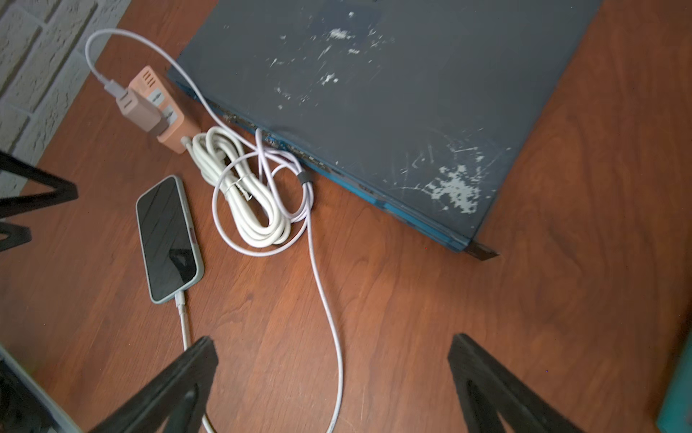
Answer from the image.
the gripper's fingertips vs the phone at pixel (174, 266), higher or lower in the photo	lower
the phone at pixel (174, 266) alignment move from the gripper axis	left by 20.4 cm, down by 9.9 cm
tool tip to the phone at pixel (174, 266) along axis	17.6 cm
